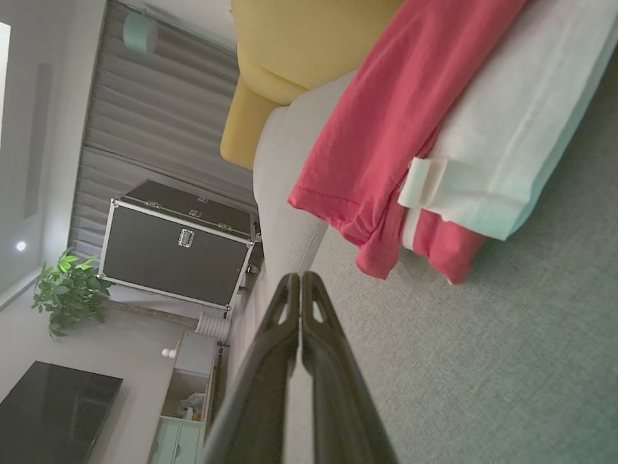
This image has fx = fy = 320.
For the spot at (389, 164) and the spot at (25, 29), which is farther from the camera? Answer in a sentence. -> It would be the spot at (25, 29).
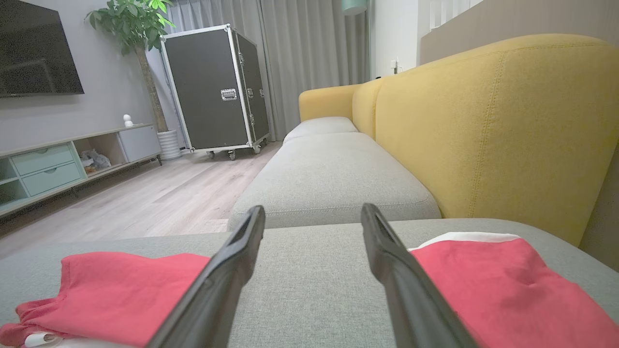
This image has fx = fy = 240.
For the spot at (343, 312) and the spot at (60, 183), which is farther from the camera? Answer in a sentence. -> It would be the spot at (60, 183).
